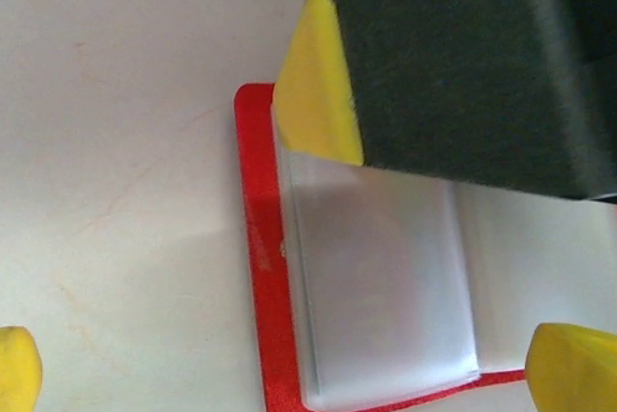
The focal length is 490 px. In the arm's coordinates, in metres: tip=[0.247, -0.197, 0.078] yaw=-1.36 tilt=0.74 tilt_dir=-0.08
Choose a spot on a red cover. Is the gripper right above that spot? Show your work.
Red cover: at (263, 331)
Where the gripper would land: (231, 329)
Gap right in the picture ≈ 0.009 m
Gap up in the picture ≈ -0.001 m
Picture right, in the arm's axes = (cos(yaw), sin(yaw)) = (cos(-1.36), sin(-1.36)) = (0.209, -0.978)
Picture up, in the arm's axes = (-sin(yaw), cos(yaw)) = (0.978, 0.209)
Move = gap right · picture right + gap up · picture up = 0.009 · (0.209, -0.978) + (-0.001) · (0.978, 0.209) = (0.001, -0.009) m
New position = tip + move = (0.247, -0.197) + (0.001, -0.009) = (0.248, -0.206) m
Distance to move = √(0.001² + (-0.009)²) = 0.009 m
Lined up (within 0.02 m)? 0.009 < 0.02, so yes
